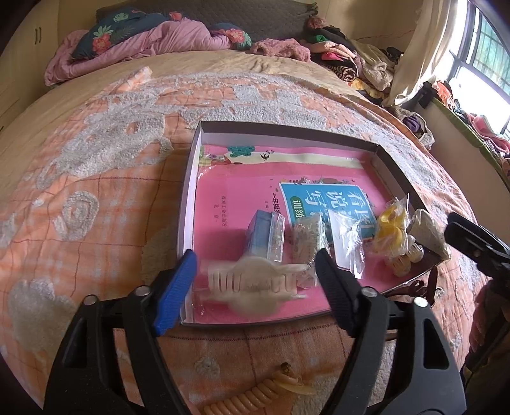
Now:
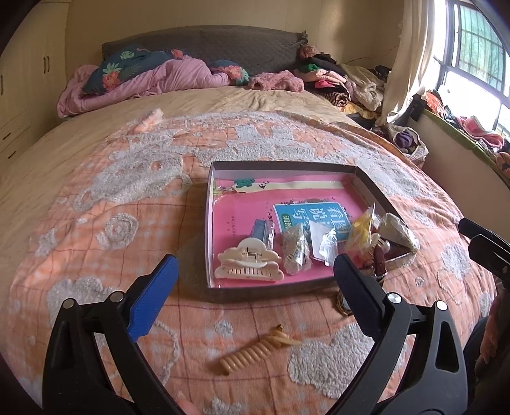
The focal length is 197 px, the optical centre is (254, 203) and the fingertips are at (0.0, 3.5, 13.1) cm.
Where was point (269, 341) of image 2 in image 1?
[269, 388]
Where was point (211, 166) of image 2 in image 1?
[198, 126]
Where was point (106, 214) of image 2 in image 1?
[63, 192]
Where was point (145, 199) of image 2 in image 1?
[111, 171]
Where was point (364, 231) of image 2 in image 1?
[398, 231]
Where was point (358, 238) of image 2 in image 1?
[390, 241]
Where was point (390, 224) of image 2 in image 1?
[424, 224]
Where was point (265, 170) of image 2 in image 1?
[269, 137]
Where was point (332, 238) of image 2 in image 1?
[357, 237]
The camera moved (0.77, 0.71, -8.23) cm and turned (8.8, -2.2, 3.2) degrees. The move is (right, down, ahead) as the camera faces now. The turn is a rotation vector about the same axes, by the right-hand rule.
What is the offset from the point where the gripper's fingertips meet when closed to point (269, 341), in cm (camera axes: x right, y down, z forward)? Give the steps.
Match in image 1: (269, 388)
Lens distortion: too large to triangulate
Depth by eye ≈ 14.9 cm
Right of the camera ≈ 1.3 cm
Down from the camera ≈ 12.8 cm
From the fingertips = (right, down, depth) − fingertips = (1.3, 12.8, 14.9) − (0.0, 3.5, 13.1) = (1.3, 9.3, 1.8) cm
Would the fingertips close on that exact spot? no
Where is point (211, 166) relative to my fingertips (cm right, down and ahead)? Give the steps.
Match in image 1: (198, 126)
Lens distortion: small
Corrected for the turn = (198, 126) rotated by (-8.8, 2.2, -3.2) degrees = (205, 163)
Disparity in x = 205 − 211 = -6 px, too small to triangulate
Depth by eye ≈ 31.3 cm
Right of the camera ≈ -7.1 cm
Down from the camera ≈ -6.1 cm
From the fingertips = (right, down, depth) − fingertips = (-7.1, -6.1, 31.3) − (0.0, 3.5, 13.1) = (-7.1, -9.6, 18.2) cm
Would the fingertips close on that exact spot? no
